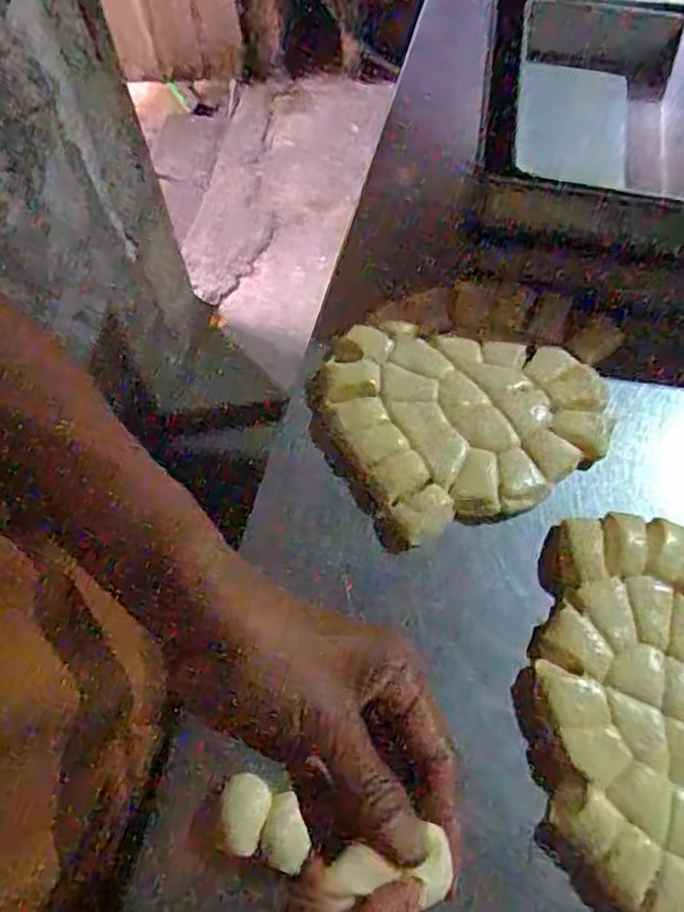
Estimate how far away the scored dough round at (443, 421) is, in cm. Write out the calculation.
Opposite edges: (313, 427), (614, 427)
Physical span ≈ 23.2 cm
Span in pixels = 614 - 313 = 301 px
Focal length ≈ 690 px
Distance from the camera = focal length × physical span / span in pixels = 690 × 23.2 / 301 = 53.2 cm
